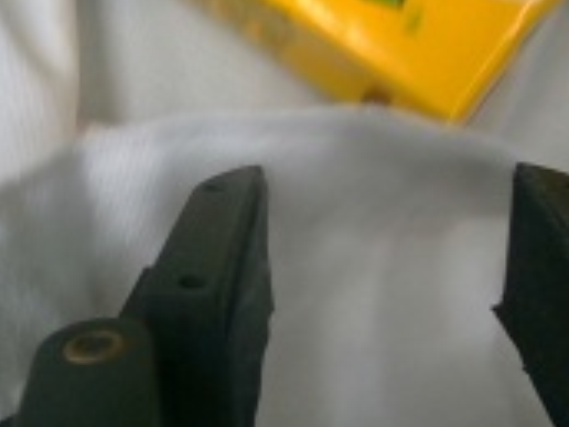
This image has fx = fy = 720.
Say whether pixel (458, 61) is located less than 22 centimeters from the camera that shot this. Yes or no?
yes
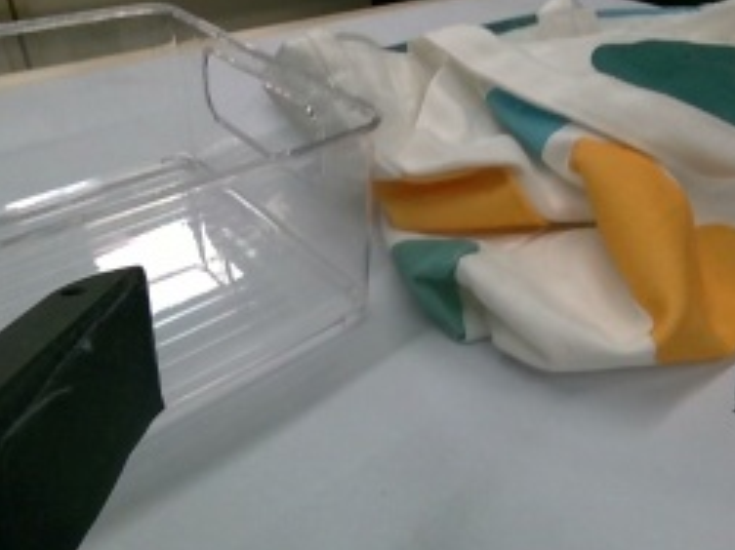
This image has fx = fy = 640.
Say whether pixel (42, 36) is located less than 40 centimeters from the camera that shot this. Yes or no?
yes
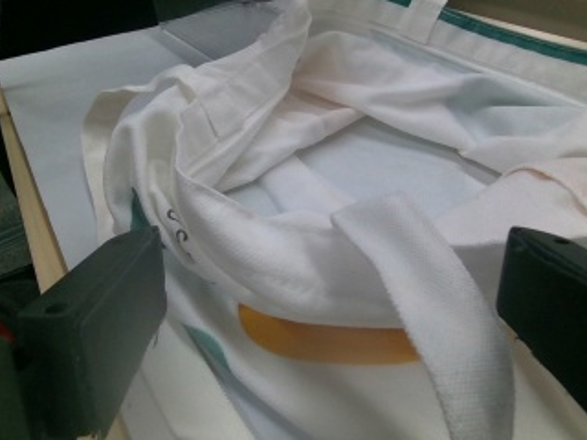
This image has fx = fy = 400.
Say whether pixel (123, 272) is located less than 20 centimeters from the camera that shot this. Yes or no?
yes
